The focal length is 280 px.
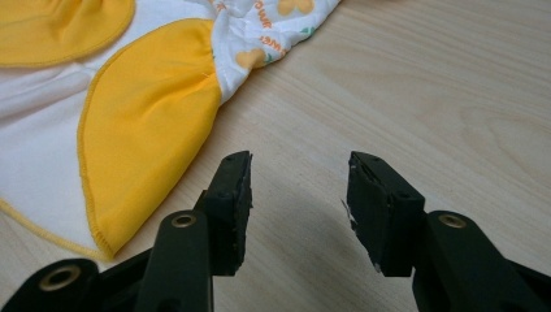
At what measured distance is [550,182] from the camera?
4.79 inches

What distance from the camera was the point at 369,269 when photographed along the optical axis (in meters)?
0.111

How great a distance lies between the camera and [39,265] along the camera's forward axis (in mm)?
121

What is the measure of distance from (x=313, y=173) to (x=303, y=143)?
1.7cm

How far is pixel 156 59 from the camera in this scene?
0.168 metres

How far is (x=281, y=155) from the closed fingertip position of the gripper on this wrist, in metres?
0.028

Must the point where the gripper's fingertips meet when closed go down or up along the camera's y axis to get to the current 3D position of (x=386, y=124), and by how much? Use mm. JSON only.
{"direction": "up", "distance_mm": 23}

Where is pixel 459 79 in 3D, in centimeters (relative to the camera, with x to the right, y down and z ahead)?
(10.1, -4.1, 15.3)

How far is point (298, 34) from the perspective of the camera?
173 mm

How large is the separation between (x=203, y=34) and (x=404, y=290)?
0.554 ft

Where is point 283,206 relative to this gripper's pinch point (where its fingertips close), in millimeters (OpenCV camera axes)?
(-5, 16, 14)

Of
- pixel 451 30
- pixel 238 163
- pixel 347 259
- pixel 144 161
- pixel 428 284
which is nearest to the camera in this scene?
pixel 428 284

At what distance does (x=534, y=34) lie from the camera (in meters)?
0.166

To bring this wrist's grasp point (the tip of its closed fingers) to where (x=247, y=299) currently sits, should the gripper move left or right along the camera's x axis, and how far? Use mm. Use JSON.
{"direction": "left", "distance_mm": 19}

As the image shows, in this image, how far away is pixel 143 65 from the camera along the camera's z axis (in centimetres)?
16.7

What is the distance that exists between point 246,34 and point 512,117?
0.149 metres

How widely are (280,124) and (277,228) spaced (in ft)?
0.179

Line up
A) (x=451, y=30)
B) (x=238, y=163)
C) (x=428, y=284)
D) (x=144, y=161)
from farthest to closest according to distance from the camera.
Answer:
1. (x=451, y=30)
2. (x=144, y=161)
3. (x=238, y=163)
4. (x=428, y=284)

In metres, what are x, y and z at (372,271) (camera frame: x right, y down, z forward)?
(0.038, 0.045, 0.110)

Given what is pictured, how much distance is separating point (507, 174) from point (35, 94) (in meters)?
0.259

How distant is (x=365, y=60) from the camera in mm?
166

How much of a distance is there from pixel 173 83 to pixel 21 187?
0.300ft

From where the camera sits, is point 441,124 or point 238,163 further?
point 441,124

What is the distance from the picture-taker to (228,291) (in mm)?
110

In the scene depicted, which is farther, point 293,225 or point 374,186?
point 293,225

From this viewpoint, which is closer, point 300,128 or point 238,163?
point 238,163

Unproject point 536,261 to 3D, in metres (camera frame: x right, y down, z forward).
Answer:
(0.099, 0.041, 0.107)
